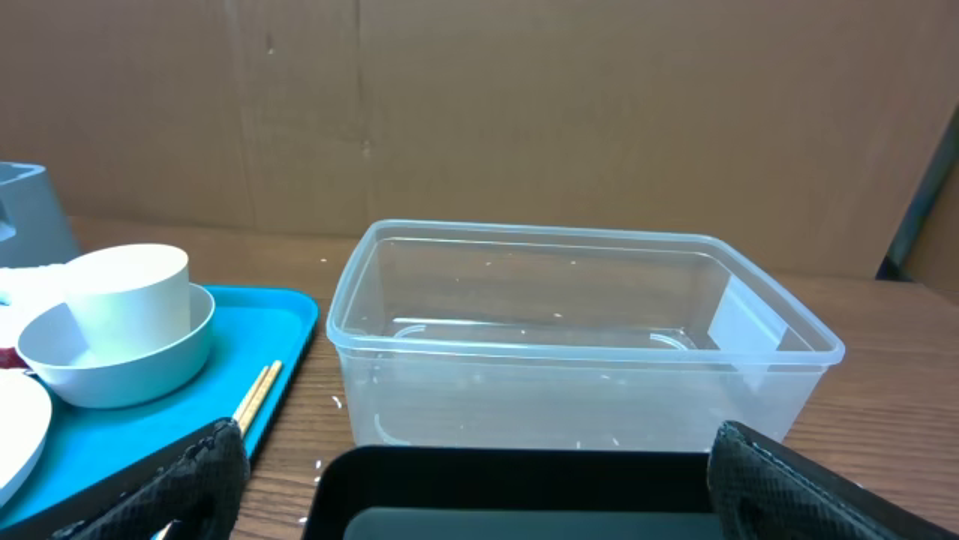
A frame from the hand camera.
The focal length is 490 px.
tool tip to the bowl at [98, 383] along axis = 18 cm
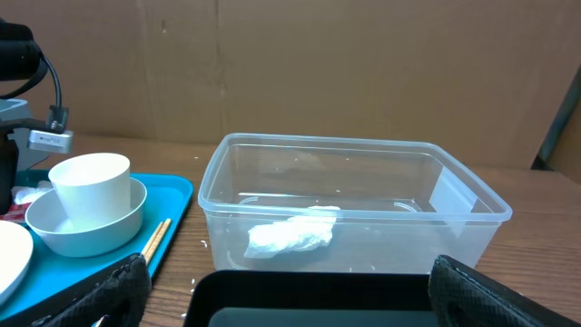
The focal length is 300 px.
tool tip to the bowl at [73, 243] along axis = 17 cm
